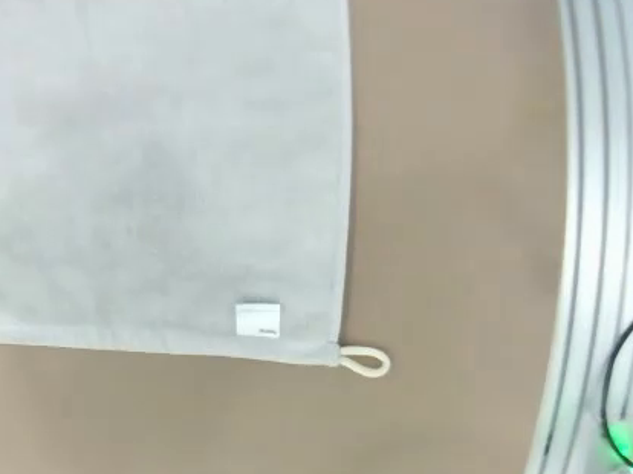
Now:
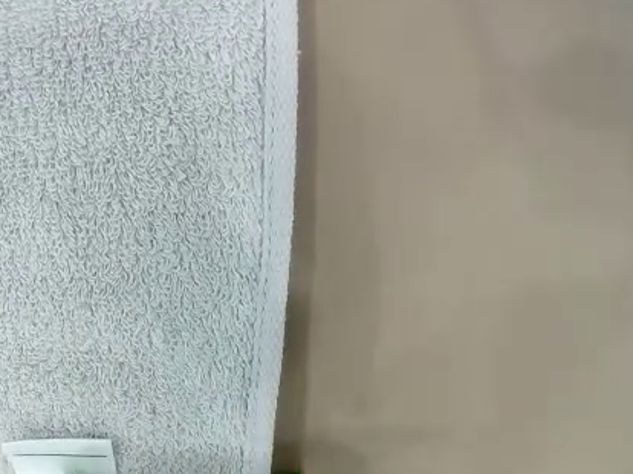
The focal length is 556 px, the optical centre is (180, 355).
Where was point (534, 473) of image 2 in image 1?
[453, 327]
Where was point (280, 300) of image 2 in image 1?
[344, 250]
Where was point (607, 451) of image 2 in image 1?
[490, 320]
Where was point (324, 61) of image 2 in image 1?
[359, 167]
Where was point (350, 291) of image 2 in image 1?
[369, 247]
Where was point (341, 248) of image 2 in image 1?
[365, 231]
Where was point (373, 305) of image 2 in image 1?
[377, 252]
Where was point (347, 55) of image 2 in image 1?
[367, 165]
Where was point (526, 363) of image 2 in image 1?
[440, 276]
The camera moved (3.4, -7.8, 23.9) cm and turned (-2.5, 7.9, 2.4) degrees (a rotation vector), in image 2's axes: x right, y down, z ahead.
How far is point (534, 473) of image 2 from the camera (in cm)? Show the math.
In image 1: (453, 327)
Lens distortion: too large to triangulate
Depth ≈ 14.0 cm
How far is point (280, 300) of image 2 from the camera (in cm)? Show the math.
In image 1: (344, 250)
Lens distortion: too large to triangulate
Depth ≈ 13.1 cm
